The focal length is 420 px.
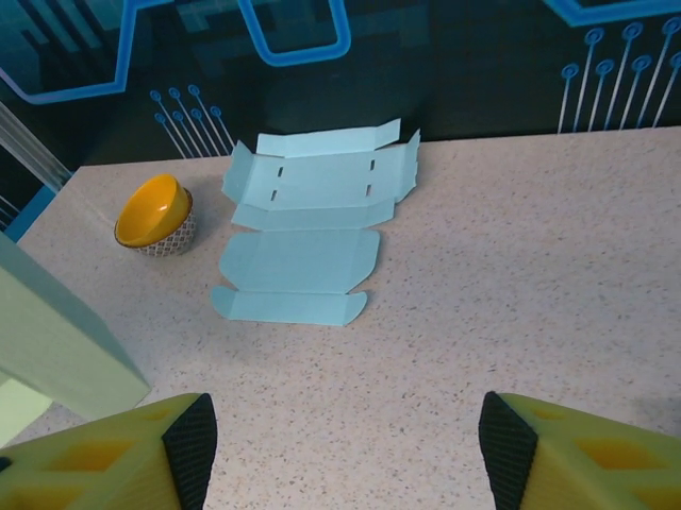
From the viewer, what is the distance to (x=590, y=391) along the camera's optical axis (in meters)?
0.36

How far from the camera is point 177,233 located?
547 mm

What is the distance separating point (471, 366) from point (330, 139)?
397mm

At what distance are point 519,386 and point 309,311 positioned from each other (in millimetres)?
232

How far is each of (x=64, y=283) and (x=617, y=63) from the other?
802 mm

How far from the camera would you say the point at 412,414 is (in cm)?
38.6

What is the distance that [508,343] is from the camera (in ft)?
1.32

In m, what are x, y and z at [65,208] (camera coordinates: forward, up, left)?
(0.755, 0.093, 0.506)

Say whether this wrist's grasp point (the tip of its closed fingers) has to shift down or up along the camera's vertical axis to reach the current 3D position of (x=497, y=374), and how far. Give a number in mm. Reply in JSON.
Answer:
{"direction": "down", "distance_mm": 74}

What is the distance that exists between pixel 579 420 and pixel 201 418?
7.2 cm

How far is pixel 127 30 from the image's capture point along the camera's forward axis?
57.8cm

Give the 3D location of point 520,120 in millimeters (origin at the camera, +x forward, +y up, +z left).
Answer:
(562, 189, -243)

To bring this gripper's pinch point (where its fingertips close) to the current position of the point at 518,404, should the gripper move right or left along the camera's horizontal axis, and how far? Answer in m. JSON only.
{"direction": "right", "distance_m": 0.033}

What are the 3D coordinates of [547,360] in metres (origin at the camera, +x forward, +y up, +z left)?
(0.385, -0.094, -0.191)

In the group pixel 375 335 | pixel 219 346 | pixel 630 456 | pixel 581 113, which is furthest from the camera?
pixel 581 113

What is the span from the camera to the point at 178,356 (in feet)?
1.61

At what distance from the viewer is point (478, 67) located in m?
0.52

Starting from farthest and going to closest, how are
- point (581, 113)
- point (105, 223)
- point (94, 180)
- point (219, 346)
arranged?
1. point (94, 180)
2. point (105, 223)
3. point (581, 113)
4. point (219, 346)

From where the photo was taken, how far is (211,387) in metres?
0.46

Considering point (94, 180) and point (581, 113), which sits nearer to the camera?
point (581, 113)

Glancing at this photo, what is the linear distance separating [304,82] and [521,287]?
0.40 meters

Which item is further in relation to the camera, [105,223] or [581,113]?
[105,223]

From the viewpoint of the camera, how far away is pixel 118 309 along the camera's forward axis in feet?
1.85

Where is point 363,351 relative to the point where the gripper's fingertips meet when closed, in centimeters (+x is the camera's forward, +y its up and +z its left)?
(34.4, -6.2, -2.1)

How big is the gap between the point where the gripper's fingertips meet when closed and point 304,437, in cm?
33.6

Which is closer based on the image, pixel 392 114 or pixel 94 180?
pixel 392 114

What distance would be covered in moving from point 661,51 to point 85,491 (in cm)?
62.1
